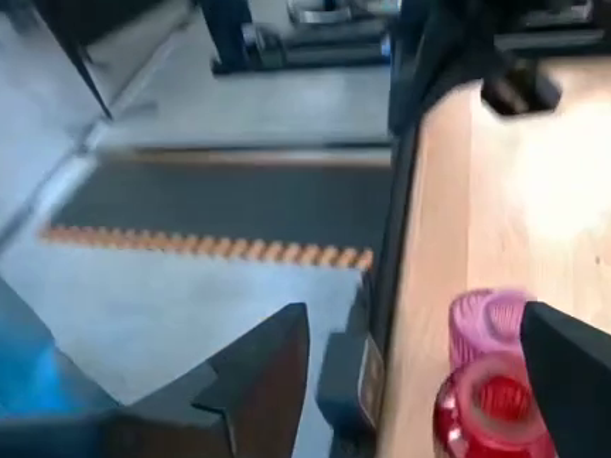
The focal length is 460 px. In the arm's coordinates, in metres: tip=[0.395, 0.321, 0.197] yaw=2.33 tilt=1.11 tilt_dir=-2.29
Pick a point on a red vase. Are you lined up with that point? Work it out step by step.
Red vase: pixel (495, 423)
Going straight down, the gripper lands at: (434, 447)
Offset right in the picture ≈ 0.022 m
Offset up in the picture ≈ 0.001 m
Picture right, in the arm's axes = (cos(yaw), sin(yaw)) = (cos(2.33), sin(2.33)) = (-0.688, 0.725)
Picture up, in the arm's axes = (-sin(yaw), cos(yaw)) = (-0.725, -0.688)
Move = offset right * picture right + offset up * picture up = 0.022 * (-0.688, 0.725) + 0.001 * (-0.725, -0.688) = (-0.016, 0.015) m
Target = tip + move = (0.395, 0.321) + (-0.016, 0.015) = (0.379, 0.336) m
Length of the move = sqrt((-0.016)^2 + 0.015^2) = 0.022 m
Lined up (within 0.02 m)? 0.022 >= 0.02, so no
